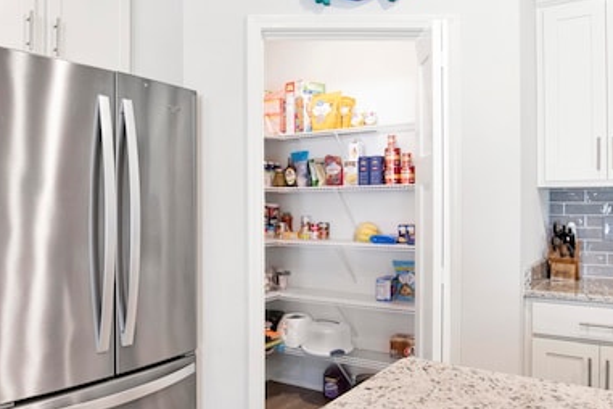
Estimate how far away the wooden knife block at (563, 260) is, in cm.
272.1
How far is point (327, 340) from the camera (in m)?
3.486
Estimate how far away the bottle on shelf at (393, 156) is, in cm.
325.2
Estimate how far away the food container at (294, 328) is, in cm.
352.9
